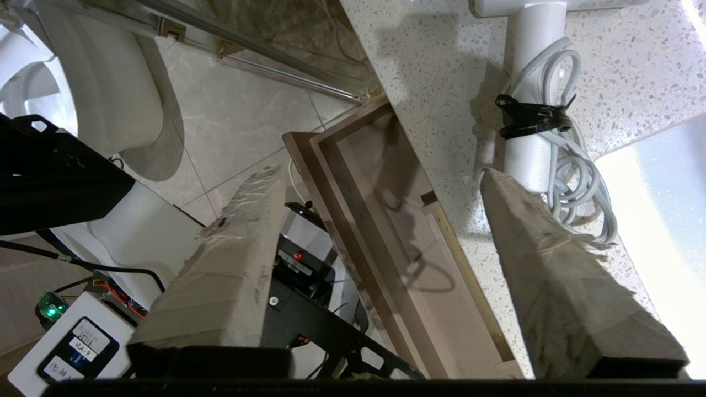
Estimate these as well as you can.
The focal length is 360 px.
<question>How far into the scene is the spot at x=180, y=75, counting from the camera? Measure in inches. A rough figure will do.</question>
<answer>55</answer>
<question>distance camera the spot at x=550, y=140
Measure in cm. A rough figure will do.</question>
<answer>28</answer>
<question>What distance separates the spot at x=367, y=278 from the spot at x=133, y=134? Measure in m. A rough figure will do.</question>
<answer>0.95</answer>
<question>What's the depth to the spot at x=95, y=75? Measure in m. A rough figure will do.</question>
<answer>1.11</answer>
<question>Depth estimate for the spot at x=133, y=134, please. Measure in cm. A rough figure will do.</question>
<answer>121</answer>
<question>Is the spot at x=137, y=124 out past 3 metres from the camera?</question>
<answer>No</answer>
